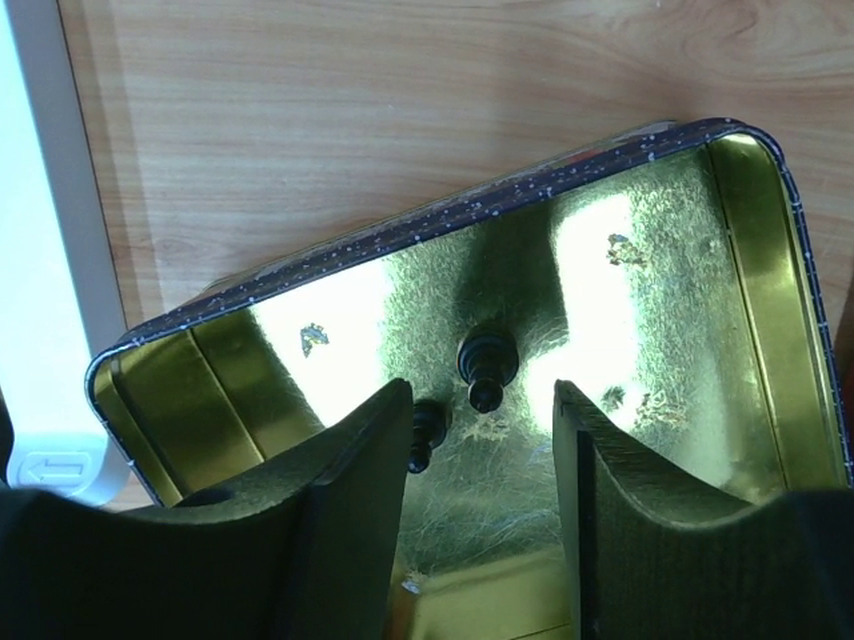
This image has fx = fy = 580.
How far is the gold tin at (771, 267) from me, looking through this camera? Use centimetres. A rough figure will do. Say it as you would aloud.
fifteen centimetres

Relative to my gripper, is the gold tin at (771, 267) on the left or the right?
right

